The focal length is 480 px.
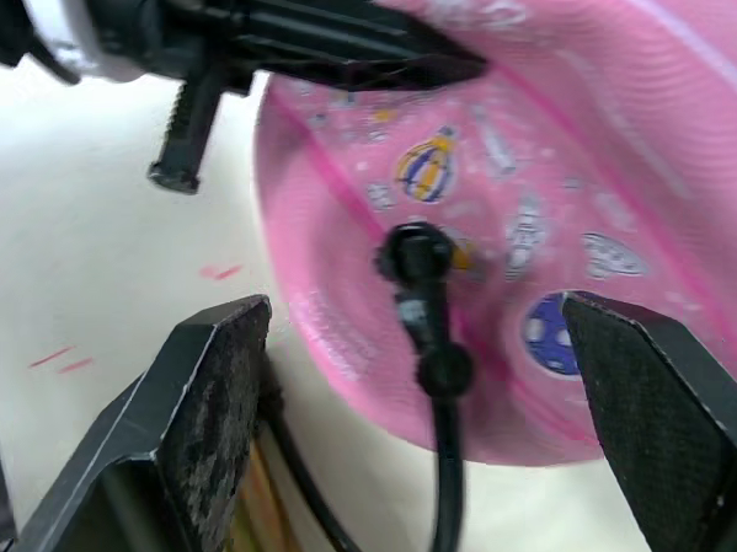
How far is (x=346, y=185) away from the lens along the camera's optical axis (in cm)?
15.7

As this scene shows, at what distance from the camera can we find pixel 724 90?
9.9 centimetres

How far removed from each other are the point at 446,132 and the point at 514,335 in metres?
0.063

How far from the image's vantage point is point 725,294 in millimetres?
110

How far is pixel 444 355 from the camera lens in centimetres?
10.6

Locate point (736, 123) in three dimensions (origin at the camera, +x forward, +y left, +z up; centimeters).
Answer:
(9.9, -7.7, 3.2)

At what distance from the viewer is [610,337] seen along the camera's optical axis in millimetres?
82

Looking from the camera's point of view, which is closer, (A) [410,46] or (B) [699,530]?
(B) [699,530]

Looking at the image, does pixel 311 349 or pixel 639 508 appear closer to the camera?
pixel 639 508

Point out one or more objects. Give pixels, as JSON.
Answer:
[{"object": "needle", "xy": [412, 260]}]

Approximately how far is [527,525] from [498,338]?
0.117 meters

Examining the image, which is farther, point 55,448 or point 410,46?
point 55,448

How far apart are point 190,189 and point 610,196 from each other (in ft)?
0.376

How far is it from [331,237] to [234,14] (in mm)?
69

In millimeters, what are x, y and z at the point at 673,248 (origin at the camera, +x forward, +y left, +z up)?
(117, -75, 7)

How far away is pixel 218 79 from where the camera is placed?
0.135 m

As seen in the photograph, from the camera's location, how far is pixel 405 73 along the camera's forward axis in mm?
131

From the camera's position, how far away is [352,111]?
0.150m
